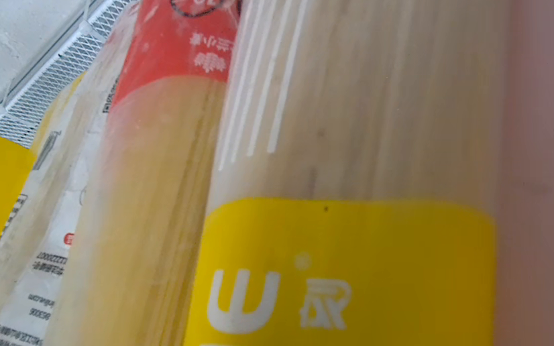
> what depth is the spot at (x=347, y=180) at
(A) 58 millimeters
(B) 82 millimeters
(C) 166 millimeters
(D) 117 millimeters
(B) 82 millimeters
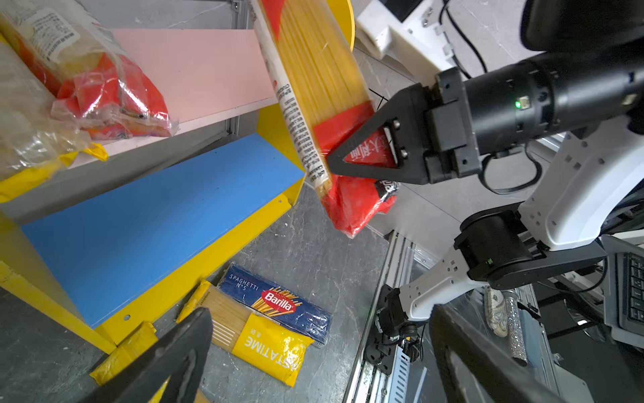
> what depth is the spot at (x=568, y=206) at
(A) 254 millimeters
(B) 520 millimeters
(A) 254 millimeters
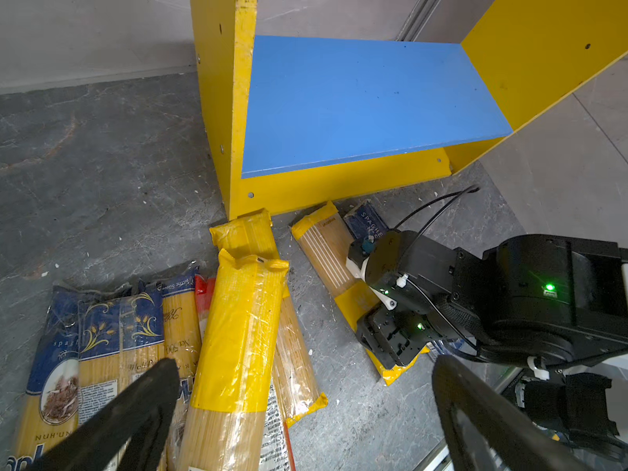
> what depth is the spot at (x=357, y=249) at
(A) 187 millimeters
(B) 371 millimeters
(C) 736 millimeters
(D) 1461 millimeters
(B) 371 millimeters
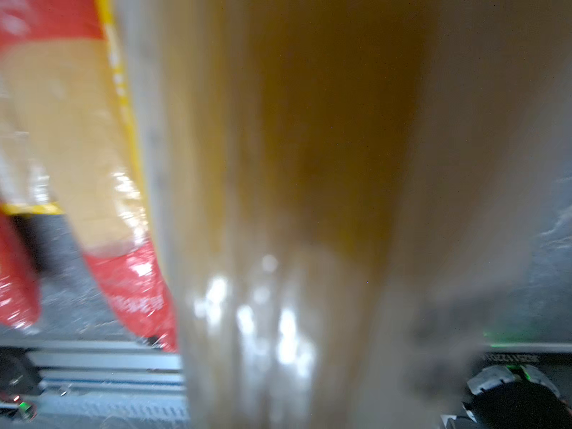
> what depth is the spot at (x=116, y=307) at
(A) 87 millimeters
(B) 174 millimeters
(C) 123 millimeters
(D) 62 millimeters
(B) 174 millimeters
